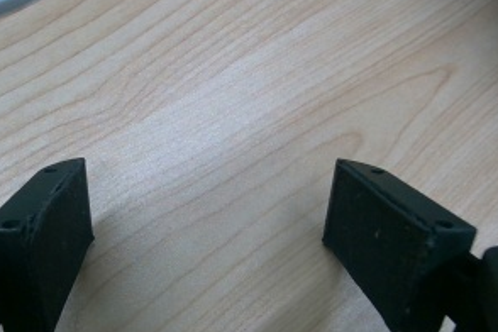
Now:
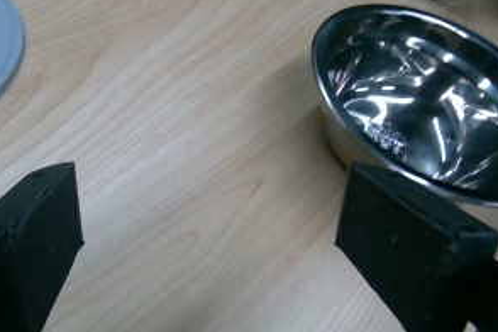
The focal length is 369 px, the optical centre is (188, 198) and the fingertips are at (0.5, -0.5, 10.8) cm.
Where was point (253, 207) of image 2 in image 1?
[443, 104]
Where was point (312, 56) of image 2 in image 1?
out of view
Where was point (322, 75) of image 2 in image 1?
out of view
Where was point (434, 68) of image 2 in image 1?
out of view
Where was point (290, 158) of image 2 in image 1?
[493, 41]
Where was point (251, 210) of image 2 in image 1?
[440, 108]
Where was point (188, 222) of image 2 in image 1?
[347, 120]
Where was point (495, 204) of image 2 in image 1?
out of view
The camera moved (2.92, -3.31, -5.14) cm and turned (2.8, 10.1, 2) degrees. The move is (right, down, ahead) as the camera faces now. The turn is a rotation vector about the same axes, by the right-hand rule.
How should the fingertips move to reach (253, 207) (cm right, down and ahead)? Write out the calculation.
Same point in image 1: (443, 104)
Lens distortion: small
With the camera's turn undone = (443, 104) rotated by (-2.8, -10.1, -2) degrees = (352, 124)
Shift in x = 352 − 253 = 99 px
Pixels from centre = 352 − 188 = 164 px
Depth = (focal length × move right − pixels from centre × move ahead) ÷ shift = (369 × 2.92 − 164 × (-5.14)) ÷ 99 = (1077.48 − (-842.96)) ÷ 99 = 1920.44 ÷ 99 = 19.4 cm
Right of the camera = (x − centre x) × depth ÷ focal length = (253 − 188) × 19.4 ÷ 369 = 3.4 cm
Down from the camera = (y − centre y) × depth ÷ focal length = (207 − 198) × 19.4 ÷ 369 = 0.5 cm
Offset = (right, down, depth) − fingertips = (3.4, 0.5, 19.4) − (0.5, -0.5, 10.8) = (2.9, 1.0, 8.6) cm
Would closing now pinch that exact spot? no
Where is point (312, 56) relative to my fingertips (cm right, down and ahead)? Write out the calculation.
Same point in image 1: out of view, so can't triangulate
Estimated depth ≈ 18.6 cm
Right of the camera = (x − centre x) × depth ÷ focal length = (312 − 188) × 18.6 ÷ 369 = 6.3 cm
Down from the camera = (y − centre y) × depth ÷ focal length = (56 − 198) × 18.6 ÷ 369 = -7.2 cm
Offset = (right, down, depth) − fingertips = (6.3, -7.2, 18.6) − (0.5, -0.5, 10.8) = (5.8, -6.7, 7.8) cm
Would closing now pinch that exact spot? no
